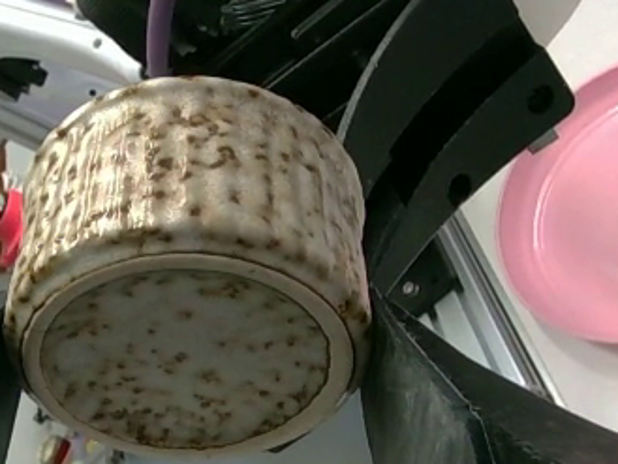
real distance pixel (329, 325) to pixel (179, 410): 37 mm.
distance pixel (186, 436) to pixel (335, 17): 116 mm.
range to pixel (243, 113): 132 mm.
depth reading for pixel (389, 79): 182 mm.
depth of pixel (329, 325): 125 mm.
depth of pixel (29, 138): 800 mm.
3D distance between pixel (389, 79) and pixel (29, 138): 706 mm.
